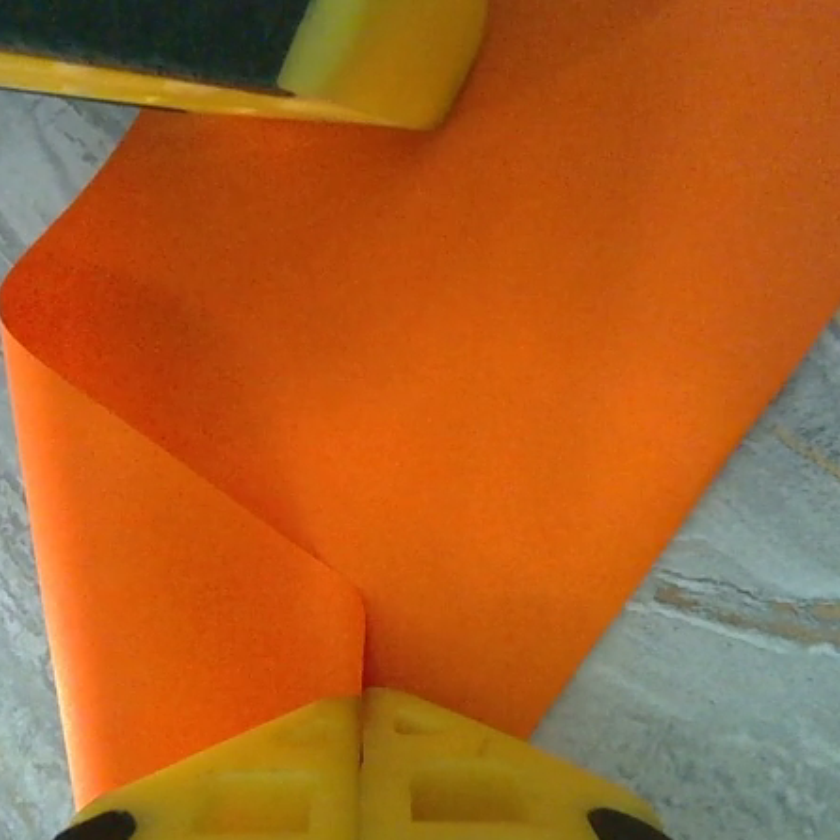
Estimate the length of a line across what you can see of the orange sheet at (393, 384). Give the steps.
Real size ≈ 11.3 cm
Edges: (21, 442), (825, 318)
Apparent size = √((825 - 21)² + (442 - 318)²) = 814 px
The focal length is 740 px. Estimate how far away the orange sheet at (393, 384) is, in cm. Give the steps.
Depth = focal length · real size / apparent size = 740 · 11.3 / 814 = 10.3 cm
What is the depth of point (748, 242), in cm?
8.2
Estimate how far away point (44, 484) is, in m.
0.116
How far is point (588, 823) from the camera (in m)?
0.061
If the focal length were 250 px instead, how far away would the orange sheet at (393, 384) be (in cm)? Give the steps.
Depth = focal length · real size / apparent size = 250 · 11.3 / 814 = 3.5 cm
